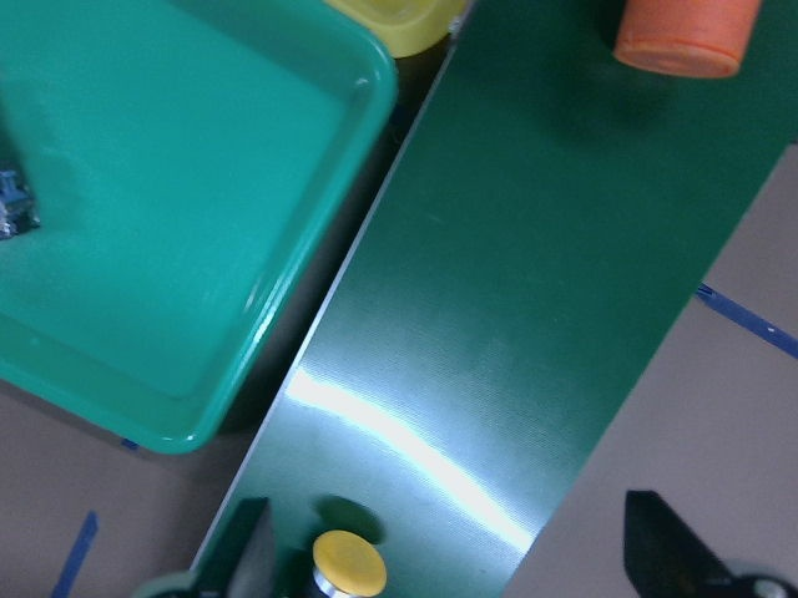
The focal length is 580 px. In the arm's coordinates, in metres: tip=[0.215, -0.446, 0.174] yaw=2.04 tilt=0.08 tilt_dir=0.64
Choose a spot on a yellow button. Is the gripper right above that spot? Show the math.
Yellow button: at (350, 563)
Going straight down, the gripper lands at: (423, 376)
Error right in the picture ≈ -0.036 m
Error up in the picture ≈ -0.084 m
Picture right, in the arm's axes = (cos(yaw), sin(yaw)) = (cos(2.04), sin(2.04)) = (-0.452, 0.892)
Picture up, in the arm's axes = (-sin(yaw), cos(yaw)) = (-0.892, -0.452)
Move = error right × picture right + error up × picture up = -0.036 × (-0.452, 0.892) + (-0.084) × (-0.892, -0.452) = (0.091, 0.006) m
Goal = tip + move = (0.215, -0.446) + (0.091, 0.006) = (0.306, -0.440) m
Length of the move = √(0.091² + 0.006²) = 0.091 m
Lined up (within 0.02 m)? 0.091 ≥ 0.02, so no
